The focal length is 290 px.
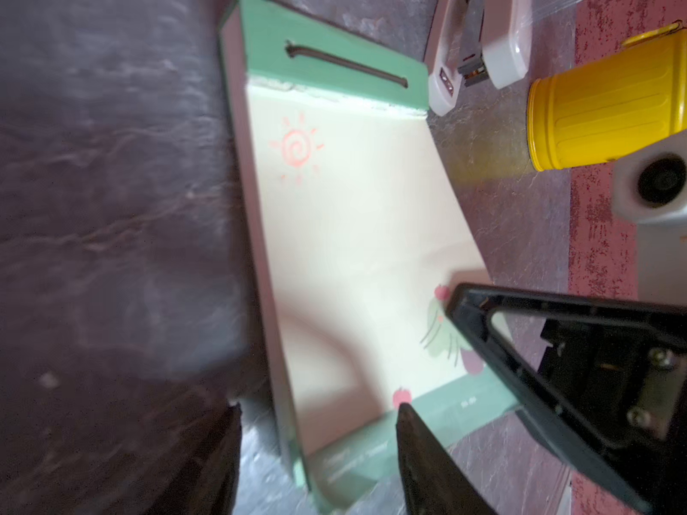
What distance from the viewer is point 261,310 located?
0.098 metres

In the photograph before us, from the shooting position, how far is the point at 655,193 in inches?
5.67

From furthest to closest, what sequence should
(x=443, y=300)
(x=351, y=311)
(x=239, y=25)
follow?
(x=443, y=300) → (x=351, y=311) → (x=239, y=25)

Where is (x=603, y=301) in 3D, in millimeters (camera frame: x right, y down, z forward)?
(94, 15, 114)

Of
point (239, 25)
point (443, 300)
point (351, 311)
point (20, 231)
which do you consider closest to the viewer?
point (20, 231)

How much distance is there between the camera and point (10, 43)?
0.182 ft

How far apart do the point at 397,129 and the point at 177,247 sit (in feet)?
0.313

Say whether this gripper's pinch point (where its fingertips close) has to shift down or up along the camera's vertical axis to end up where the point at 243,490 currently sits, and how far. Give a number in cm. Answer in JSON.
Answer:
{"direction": "down", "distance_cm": 2.6}

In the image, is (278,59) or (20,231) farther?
(278,59)

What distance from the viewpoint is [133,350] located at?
7.4 cm

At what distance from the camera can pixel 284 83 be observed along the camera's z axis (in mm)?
84

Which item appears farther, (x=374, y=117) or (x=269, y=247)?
(x=374, y=117)

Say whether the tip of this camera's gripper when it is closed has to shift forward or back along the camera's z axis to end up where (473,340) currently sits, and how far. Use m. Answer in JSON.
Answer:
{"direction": "forward", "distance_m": 0.023}

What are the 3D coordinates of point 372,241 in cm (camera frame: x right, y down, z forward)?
(1.0, -0.6, 11.0)

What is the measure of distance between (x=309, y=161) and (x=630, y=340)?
13.1 cm

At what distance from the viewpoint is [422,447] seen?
0.077 meters

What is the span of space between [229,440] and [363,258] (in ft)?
0.222

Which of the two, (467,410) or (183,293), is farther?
(467,410)

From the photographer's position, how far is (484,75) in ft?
0.526

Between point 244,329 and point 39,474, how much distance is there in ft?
0.184

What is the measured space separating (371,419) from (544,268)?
0.375 metres

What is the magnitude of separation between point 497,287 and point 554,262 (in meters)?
0.377

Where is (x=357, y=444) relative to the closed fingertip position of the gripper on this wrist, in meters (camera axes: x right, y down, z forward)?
(0.012, 0.008, 0.002)

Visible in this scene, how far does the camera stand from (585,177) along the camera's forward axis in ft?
1.719

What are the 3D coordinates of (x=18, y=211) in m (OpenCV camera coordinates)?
(-0.071, -0.009, 0.057)

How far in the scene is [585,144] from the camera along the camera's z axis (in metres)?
0.296

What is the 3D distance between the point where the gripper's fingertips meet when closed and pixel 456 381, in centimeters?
5.8
